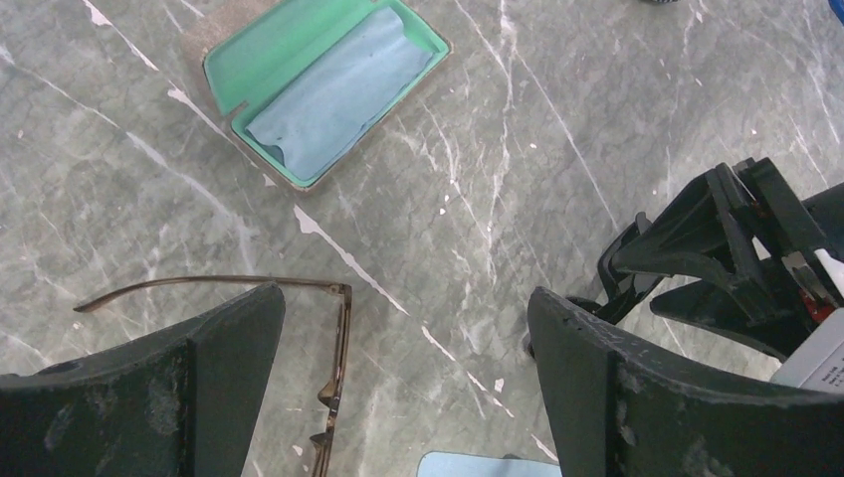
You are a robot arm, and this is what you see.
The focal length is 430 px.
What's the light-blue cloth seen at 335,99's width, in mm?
59 mm
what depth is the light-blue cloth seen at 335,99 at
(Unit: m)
0.291 m
